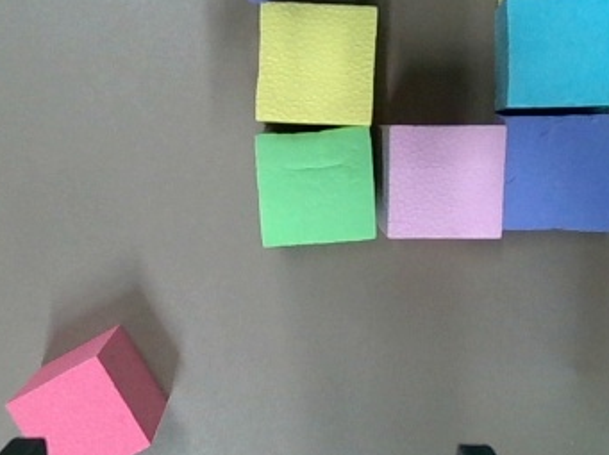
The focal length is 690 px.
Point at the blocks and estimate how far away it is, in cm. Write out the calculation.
Location: (318, 61)
Edges: (314, 123), (319, 4)
Size in the image = √((319 − 314)² + (123 − 4)²) = 119 px
Actual size ≈ 6.0 cm
Distance from the camera = focal length × actual size / size in the image = 690 × 6.0 / 119 = 34.8 cm
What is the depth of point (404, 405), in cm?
44.1
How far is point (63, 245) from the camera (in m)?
0.427
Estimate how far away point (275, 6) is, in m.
0.347
